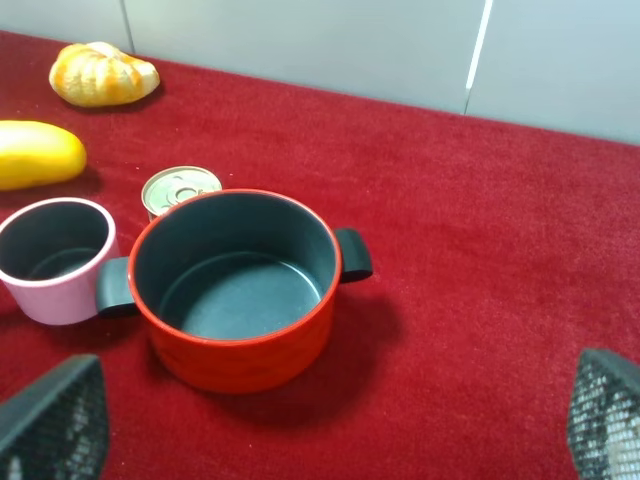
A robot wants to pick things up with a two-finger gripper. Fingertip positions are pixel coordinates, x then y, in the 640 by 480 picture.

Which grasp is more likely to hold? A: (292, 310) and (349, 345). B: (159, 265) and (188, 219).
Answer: A

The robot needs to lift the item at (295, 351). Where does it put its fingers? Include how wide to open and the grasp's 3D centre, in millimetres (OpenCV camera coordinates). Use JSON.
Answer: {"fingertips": [[302, 315], [333, 344]], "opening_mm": 31, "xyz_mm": [-3, 59, 411]}

